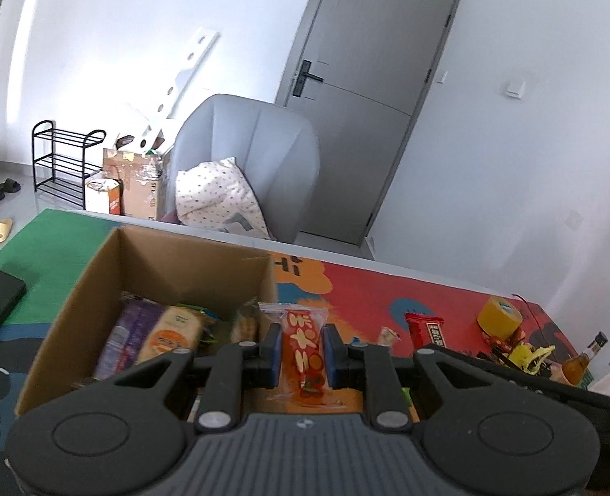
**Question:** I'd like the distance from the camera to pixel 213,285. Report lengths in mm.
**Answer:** Pixel 213,285 sits about 288 millimeters away.

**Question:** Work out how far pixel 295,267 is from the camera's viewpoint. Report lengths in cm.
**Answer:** It's roughly 46.2 centimeters from the lens.

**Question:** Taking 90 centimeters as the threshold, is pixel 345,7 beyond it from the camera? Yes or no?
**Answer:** yes

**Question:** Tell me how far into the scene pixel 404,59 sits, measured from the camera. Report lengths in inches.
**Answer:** Pixel 404,59 sits about 60.3 inches away.

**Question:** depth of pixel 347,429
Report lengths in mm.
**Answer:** It's roughly 55 millimeters from the lens.

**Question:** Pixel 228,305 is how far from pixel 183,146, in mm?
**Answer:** It's about 716 millimeters.

